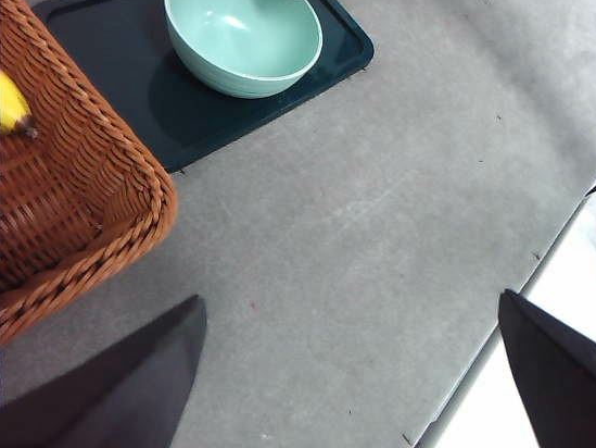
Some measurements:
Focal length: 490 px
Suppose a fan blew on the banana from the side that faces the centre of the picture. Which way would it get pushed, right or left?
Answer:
Left
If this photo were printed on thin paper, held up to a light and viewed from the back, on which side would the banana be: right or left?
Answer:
Right
